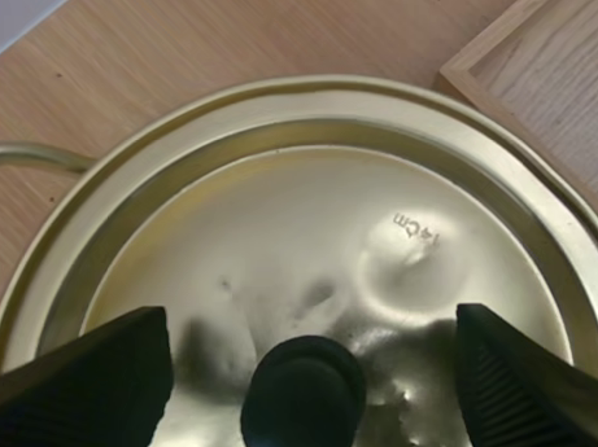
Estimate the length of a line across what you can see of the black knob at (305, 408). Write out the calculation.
True size ~ 2.3 cm
Edge pixels: (247, 389), (357, 426)
Size in the image = sqrt((357 - 247)**2 + (426 - 389)**2) = 116 px
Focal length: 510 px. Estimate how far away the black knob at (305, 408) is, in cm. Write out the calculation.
Depth = focal length * true size / size in the image = 510 * 2.3 / 116 = 10.1 cm
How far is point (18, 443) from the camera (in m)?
0.07
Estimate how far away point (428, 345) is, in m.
0.13
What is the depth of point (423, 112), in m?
0.14
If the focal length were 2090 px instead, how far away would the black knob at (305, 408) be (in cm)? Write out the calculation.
Depth = focal length * true size / size in the image = 2090 * 2.3 / 116 = 41.4 cm
